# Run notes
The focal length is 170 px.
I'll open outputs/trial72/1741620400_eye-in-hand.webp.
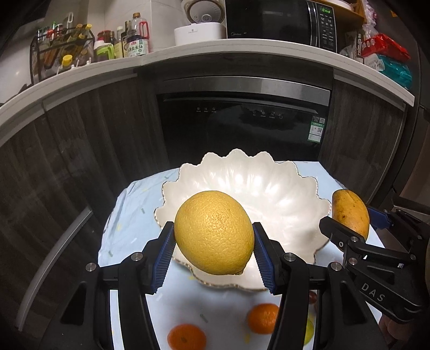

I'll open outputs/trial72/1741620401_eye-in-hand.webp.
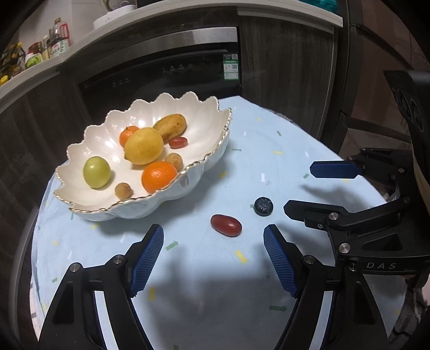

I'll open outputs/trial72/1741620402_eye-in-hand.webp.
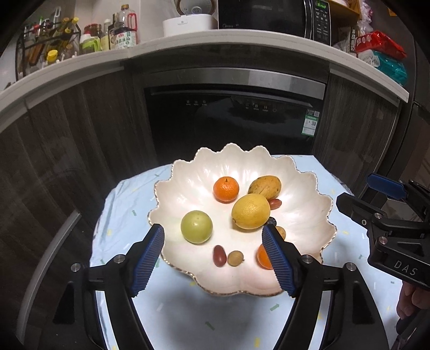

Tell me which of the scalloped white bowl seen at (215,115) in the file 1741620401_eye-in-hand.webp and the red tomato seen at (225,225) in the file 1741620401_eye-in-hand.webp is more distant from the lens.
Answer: the scalloped white bowl
